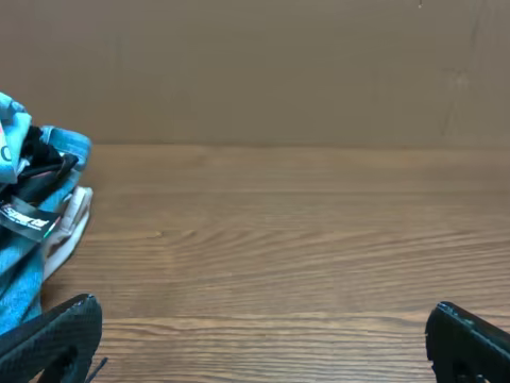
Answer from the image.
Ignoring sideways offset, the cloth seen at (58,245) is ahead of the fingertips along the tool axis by 8 inches.
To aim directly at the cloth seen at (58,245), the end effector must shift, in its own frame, down.
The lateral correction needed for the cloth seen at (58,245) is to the left.
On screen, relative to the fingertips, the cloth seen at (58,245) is higher.
